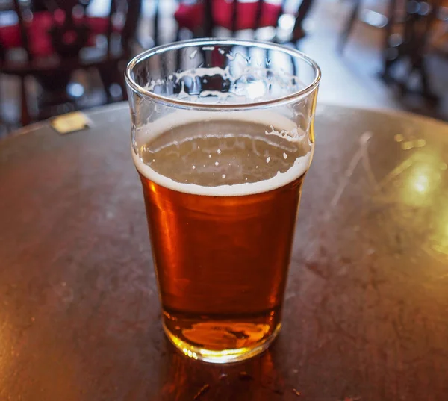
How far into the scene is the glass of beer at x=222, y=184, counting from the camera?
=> ~34.3 centimeters.
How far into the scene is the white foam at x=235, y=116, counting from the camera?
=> ~36.9 centimeters.
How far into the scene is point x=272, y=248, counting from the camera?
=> ~36.1 centimeters.
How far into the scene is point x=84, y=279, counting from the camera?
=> ~43.2 centimeters.
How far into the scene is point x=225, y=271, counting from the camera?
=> ~35.9 centimeters.
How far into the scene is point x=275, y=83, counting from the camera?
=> ~40.6 centimeters.
